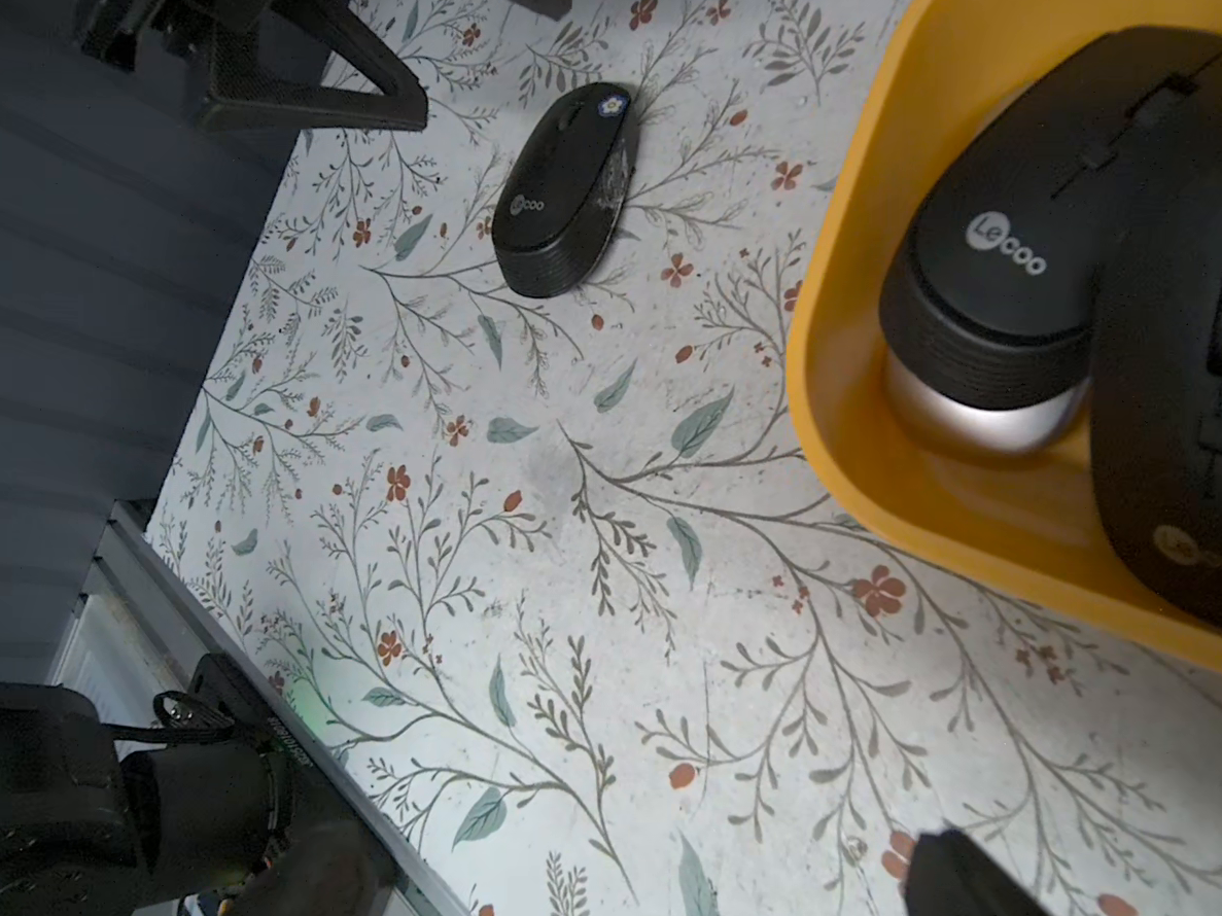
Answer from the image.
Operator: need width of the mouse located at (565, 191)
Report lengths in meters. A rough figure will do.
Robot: 0.06 meters
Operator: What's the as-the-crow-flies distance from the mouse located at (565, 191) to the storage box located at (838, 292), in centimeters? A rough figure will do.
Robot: 16 centimeters
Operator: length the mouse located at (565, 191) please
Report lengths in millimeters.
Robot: 98 millimeters
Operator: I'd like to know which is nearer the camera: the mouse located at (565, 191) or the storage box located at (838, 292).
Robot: the storage box
